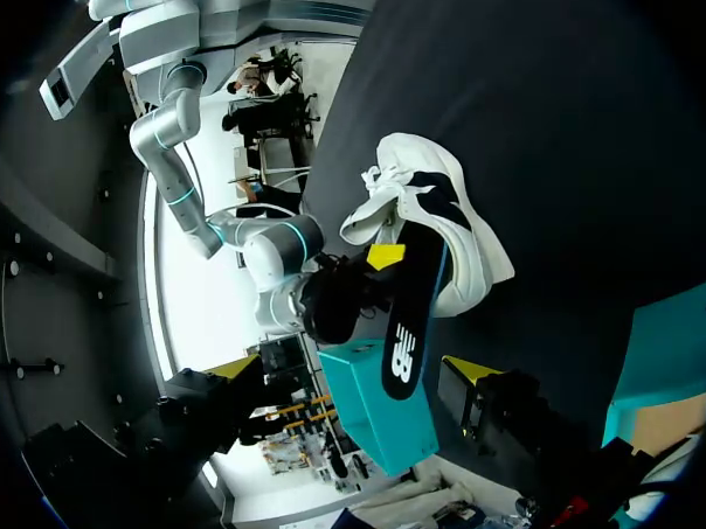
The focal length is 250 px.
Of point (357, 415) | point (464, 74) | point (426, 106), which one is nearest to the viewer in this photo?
point (464, 74)

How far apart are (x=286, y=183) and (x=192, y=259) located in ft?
5.890

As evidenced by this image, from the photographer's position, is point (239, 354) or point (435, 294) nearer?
point (435, 294)

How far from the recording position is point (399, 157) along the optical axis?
0.301m

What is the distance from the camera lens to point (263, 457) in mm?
2442

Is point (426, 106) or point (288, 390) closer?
point (426, 106)

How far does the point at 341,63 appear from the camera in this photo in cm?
192.3

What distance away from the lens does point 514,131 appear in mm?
201

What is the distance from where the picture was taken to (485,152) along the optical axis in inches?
9.77

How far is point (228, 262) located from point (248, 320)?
0.832m

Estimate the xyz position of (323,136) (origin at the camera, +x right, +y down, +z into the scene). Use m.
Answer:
(-0.095, -0.413, 0.715)

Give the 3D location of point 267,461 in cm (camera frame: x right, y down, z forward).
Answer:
(-117.5, 270.0, 242.5)

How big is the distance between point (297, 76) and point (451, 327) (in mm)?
4501

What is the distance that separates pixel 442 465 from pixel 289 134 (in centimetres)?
452.7

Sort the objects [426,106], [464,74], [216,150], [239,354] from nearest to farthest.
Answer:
[464,74] → [426,106] → [239,354] → [216,150]

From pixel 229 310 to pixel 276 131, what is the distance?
2.554m

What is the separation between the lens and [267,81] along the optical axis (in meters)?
3.288

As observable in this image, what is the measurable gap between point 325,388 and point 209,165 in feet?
12.527

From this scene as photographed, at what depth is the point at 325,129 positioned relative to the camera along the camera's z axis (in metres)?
0.686

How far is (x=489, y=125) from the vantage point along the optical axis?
0.229 m

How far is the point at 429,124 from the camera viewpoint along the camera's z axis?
318 mm

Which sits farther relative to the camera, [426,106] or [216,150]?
[216,150]

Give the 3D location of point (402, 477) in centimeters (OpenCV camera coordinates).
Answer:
(65.0, 275.7, 227.1)
